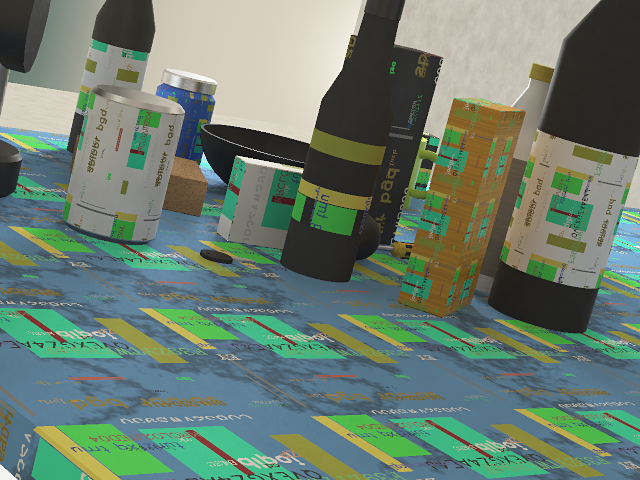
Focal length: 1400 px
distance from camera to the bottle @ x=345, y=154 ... 1104 millimeters
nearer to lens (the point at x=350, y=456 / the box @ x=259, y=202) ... the point at x=350, y=456
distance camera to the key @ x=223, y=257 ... 1098 millimeters
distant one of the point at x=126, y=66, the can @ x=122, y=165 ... the point at x=126, y=66
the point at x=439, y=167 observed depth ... 1091 millimeters
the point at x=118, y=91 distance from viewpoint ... 1069 millimeters
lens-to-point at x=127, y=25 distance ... 1364 millimeters
